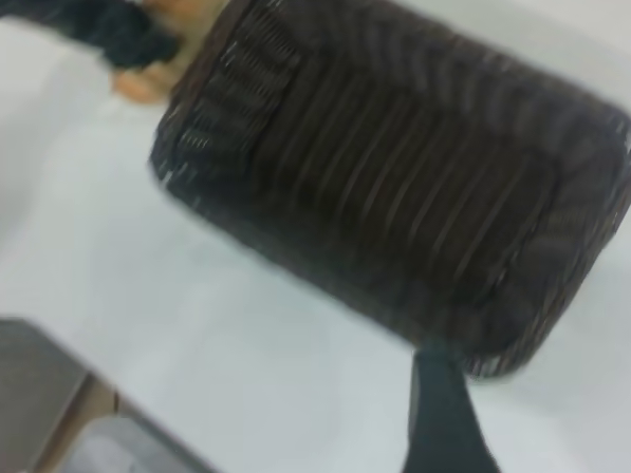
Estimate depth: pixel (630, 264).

about 0.471 metres

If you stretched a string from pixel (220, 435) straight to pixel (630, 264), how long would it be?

about 0.344 metres

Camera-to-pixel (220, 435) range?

about 0.534 metres

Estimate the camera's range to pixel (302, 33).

about 0.527 metres

